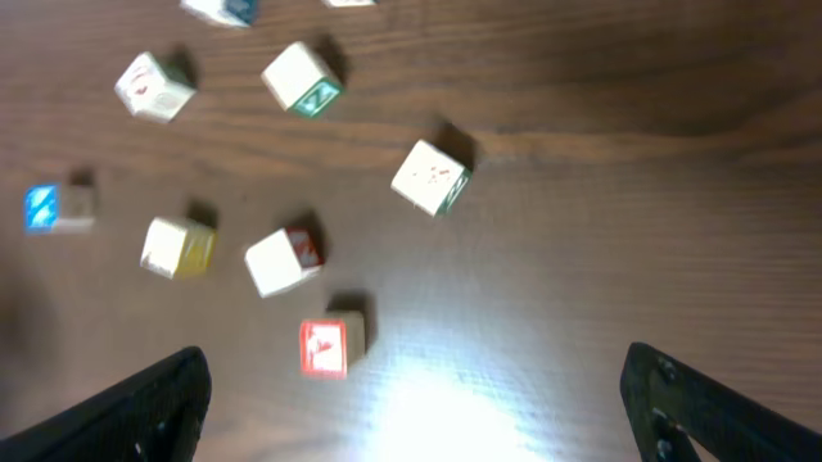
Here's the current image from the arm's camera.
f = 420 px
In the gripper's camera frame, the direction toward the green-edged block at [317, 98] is up.
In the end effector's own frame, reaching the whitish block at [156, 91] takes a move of one hundred seventy-one millimetres left, forty millimetres up and two hundred twenty millimetres forward.
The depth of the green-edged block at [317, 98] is two hundred sixty-four millimetres.
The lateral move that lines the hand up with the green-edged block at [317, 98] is fifty-eight millimetres left.
